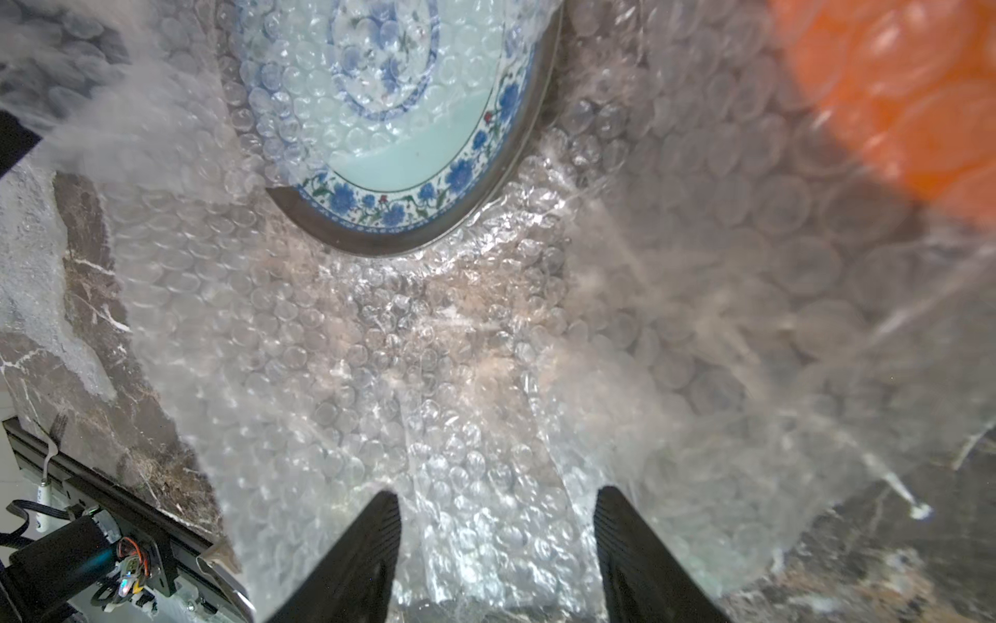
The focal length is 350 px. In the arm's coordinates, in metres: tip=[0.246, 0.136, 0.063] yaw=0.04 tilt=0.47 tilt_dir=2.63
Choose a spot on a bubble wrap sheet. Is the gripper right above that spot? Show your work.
Bubble wrap sheet: pixel (703, 325)
Going straight down, the gripper lands at: (552, 410)
Offset right in the image ≈ 0.050 m
Offset up in the image ≈ 0.040 m
Image right, in the arm's axes = (cos(yaw), sin(yaw)) = (cos(0.04), sin(0.04)) = (0.999, 0.040)
Image up, in the arm's axes = (-sin(yaw), cos(yaw)) = (-0.040, 0.999)
Move = offset right · image right + offset up · image up = 0.050 · (0.999, 0.040) + 0.040 · (-0.040, 0.999) = (0.048, 0.042) m
Goal = tip + move = (0.246, 0.136) + (0.048, 0.042) = (0.294, 0.178) m
Length of the move = √(0.048² + 0.042²) = 0.064 m
Lined up (within 0.02 m)? 0.064 ≥ 0.02, so no
